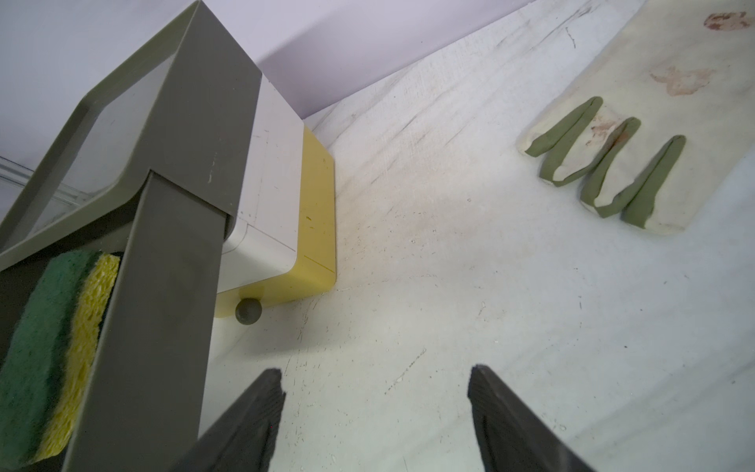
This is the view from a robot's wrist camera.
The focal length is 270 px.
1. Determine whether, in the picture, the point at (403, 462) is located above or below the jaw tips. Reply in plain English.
In the picture, the point at (403, 462) is below the jaw tips.
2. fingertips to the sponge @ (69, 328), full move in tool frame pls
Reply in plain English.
Go 7.7 inches left, 1.6 inches down and 2.4 inches forward.
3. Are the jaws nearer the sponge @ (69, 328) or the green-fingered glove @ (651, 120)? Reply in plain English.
The sponge is the closer one.
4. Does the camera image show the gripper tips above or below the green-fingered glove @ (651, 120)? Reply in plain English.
The gripper tips appear below the green-fingered glove @ (651, 120) in the camera image.
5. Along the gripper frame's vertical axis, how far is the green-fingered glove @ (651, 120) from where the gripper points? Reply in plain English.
It's 2.5 inches up.
